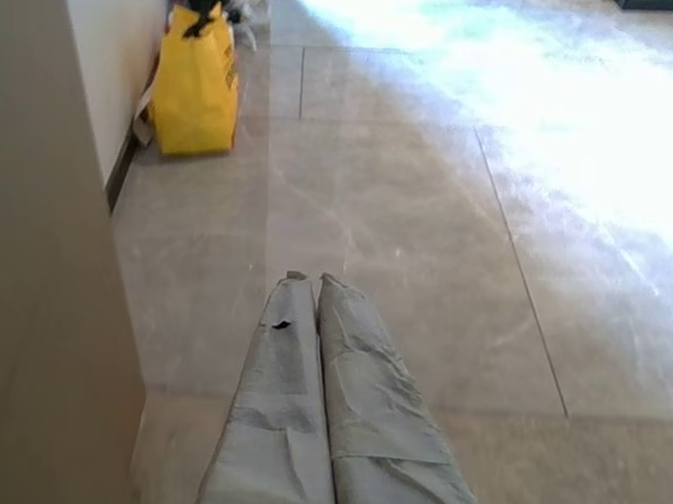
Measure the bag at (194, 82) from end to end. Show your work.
Actual size ≈ 29.9 cm
Edge pixels: (194, 12), (194, 153)
Apparent size = 153 - 12 = 141 px
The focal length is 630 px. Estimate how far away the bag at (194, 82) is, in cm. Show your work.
Distance = focal length · actual size / apparent size = 630 · 29.9 / 141 = 133.6 cm
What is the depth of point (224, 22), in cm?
137.1
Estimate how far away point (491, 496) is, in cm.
83.2
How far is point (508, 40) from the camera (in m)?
1.846
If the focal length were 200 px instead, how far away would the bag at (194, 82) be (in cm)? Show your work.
Distance = focal length · actual size / apparent size = 200 · 29.9 / 141 = 42.4 cm
